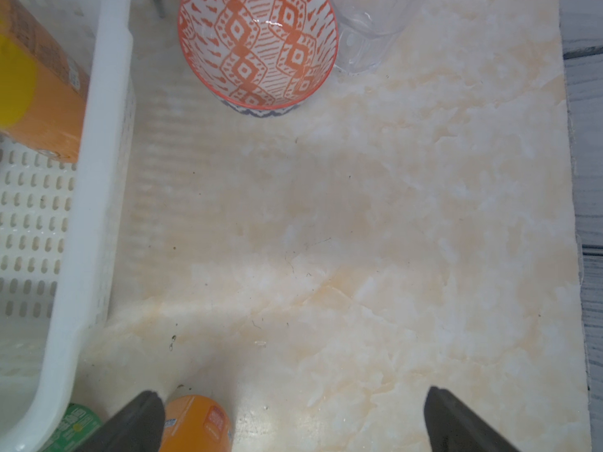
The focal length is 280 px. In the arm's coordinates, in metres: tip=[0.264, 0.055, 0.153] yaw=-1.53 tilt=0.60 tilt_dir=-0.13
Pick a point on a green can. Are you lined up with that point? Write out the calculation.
Green can: pixel (80, 421)
Going straight down, the gripper lands at: (278, 321)
Gap right in the image ~ -0.138 m
Gap up in the image ~ -0.058 m
Image right, in the arm's axes = (cos(yaw), sin(yaw)) = (cos(-1.53), sin(-1.53)) = (0.041, -0.999)
Image up, in the arm's axes = (-sin(yaw), cos(yaw)) = (0.999, 0.041)
Move = gap right * image right + gap up * image up = -0.138 * (0.041, -0.999) + (-0.058) * (0.999, 0.041) = (-0.064, 0.135) m
Target = tip + move = (0.264, 0.055) + (-0.064, 0.135) = (0.200, 0.190) m
Distance to move = sqrt((-0.064)**2 + 0.135**2) = 0.149 m
Lined up (within 0.02 m)? 0.149 >= 0.02, so no
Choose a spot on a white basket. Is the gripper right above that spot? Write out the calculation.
White basket: pixel (3, 311)
Going straight down, the gripper lands at: (278, 321)
Gap right in the image ~ -0.208 m
Gap up in the image ~ 0.010 m
Image right, in the arm's axes = (cos(yaw), sin(yaw)) = (cos(-1.53), sin(-1.53)) = (0.041, -0.999)
Image up, in the arm's axes = (-sin(yaw), cos(yaw)) = (0.999, 0.041)
Move = gap right * image right + gap up * image up = -0.208 * (0.041, -0.999) + 0.010 * (0.999, 0.041) = (0.001, 0.208) m
Target = tip + move = (0.264, 0.055) + (0.001, 0.208) = (0.265, 0.263) m
Distance to move = sqrt(0.001**2 + 0.208**2) = 0.208 m
Lined up (within 0.02 m)? 0.208 >= 0.02, so no
